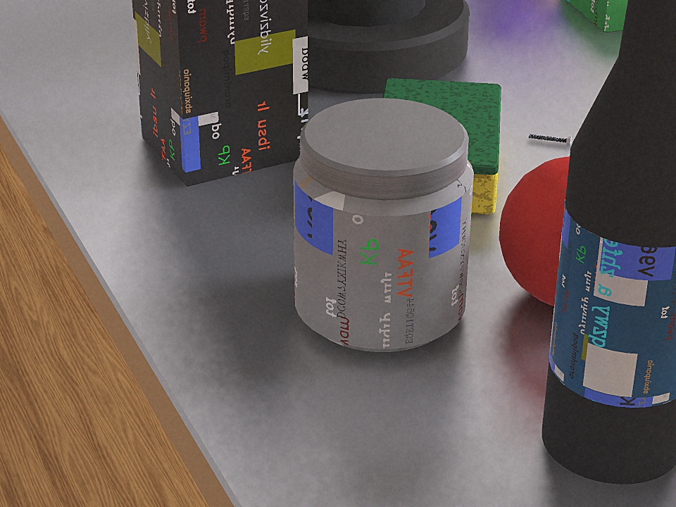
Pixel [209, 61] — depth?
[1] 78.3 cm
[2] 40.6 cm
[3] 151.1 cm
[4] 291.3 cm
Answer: [1] 78.3 cm
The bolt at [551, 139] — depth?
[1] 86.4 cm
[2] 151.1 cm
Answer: [1] 86.4 cm
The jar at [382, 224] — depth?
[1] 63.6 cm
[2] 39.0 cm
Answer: [1] 63.6 cm
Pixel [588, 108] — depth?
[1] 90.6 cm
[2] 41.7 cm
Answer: [1] 90.6 cm
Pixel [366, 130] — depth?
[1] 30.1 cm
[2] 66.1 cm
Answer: [2] 66.1 cm
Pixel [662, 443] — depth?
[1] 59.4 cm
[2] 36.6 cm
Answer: [1] 59.4 cm
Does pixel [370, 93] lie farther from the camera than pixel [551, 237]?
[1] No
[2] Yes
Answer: [2] Yes
